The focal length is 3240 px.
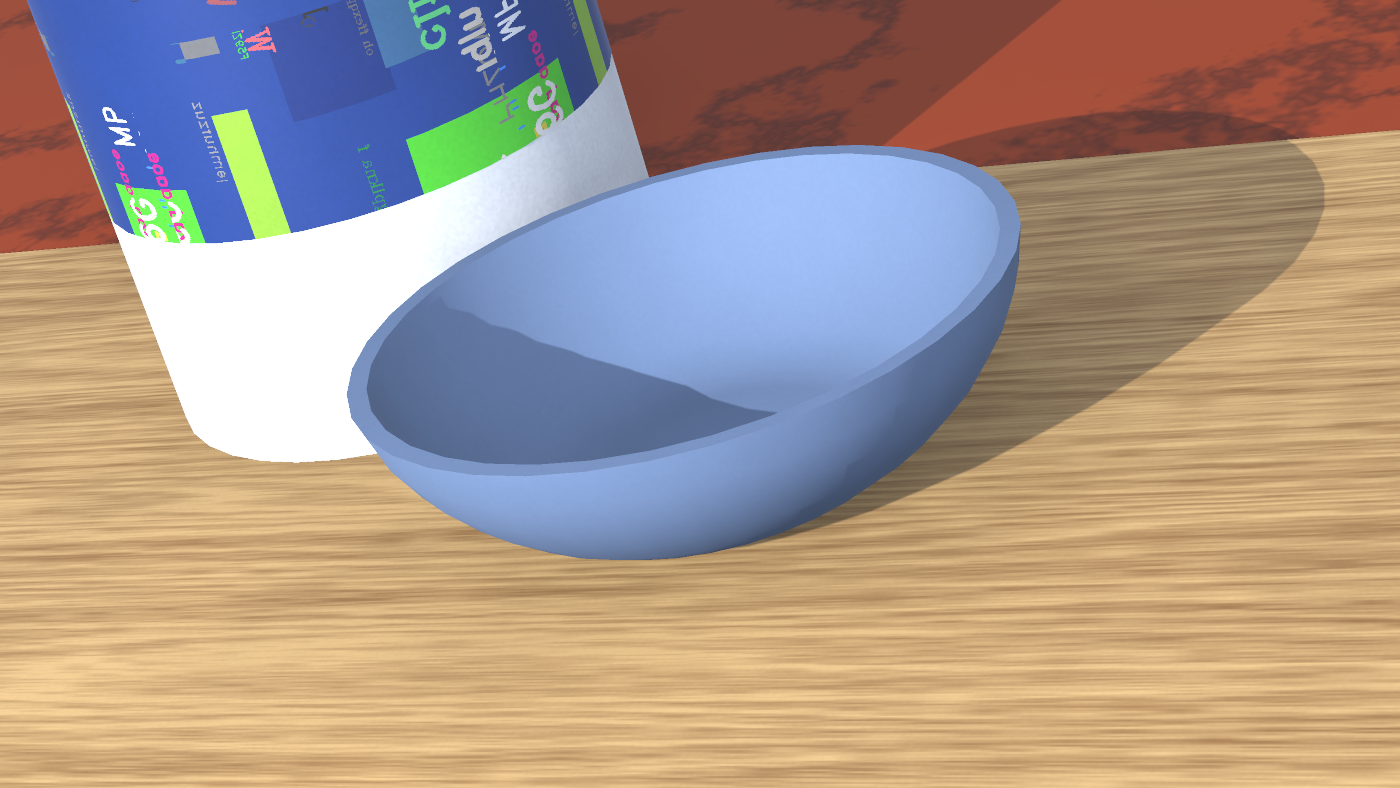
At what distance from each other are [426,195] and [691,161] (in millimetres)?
107

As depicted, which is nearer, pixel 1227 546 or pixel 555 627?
pixel 1227 546

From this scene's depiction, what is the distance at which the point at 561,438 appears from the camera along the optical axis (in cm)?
49.3

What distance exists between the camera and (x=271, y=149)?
497 mm

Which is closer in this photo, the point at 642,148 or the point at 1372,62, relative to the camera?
the point at 1372,62

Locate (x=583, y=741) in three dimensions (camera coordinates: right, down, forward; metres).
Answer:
(-0.015, 0.045, 0.422)

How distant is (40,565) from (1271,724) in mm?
218

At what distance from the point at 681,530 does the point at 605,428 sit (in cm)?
6.3

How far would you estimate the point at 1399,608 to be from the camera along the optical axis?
0.398 meters

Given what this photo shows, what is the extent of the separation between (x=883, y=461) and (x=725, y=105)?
195 millimetres

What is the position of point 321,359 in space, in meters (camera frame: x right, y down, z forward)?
(-0.060, -0.005, 0.513)

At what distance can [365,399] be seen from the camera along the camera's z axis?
46.5 centimetres

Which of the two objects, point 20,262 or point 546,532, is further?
point 20,262

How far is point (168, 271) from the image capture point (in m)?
0.519

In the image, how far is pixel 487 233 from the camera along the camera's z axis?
1.670 ft

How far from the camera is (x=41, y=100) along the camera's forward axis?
746 mm

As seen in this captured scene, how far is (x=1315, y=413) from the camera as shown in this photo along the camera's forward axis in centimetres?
44.8
